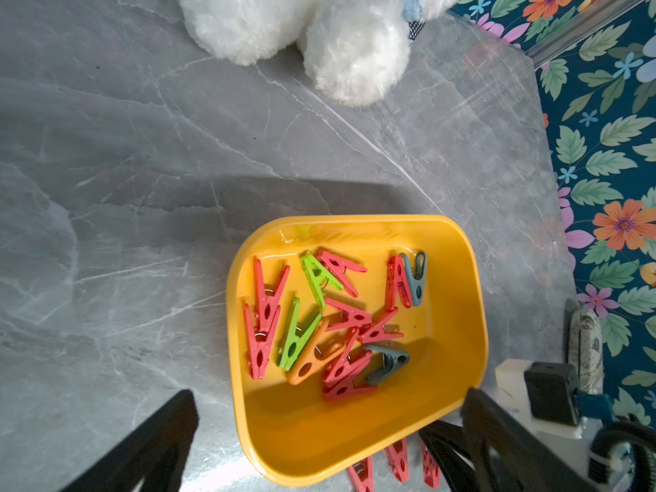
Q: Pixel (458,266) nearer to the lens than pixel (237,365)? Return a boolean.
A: false
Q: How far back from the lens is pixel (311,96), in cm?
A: Around 29.8 centimetres.
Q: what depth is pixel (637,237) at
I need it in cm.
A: About 47.9 centimetres from the camera.
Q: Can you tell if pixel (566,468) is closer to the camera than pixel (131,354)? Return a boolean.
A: true
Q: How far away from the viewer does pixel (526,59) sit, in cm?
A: 54.8 centimetres.
